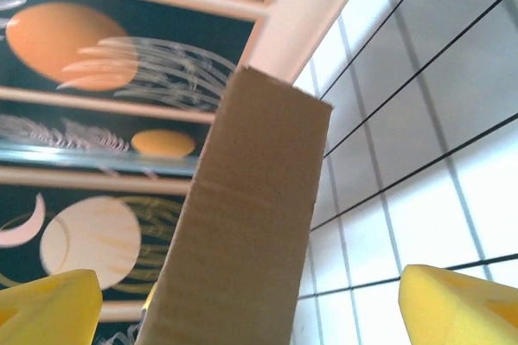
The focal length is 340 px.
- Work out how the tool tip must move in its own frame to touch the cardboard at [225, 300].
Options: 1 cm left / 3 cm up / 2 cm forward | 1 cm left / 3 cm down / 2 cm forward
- 1 cm left / 3 cm down / 2 cm forward
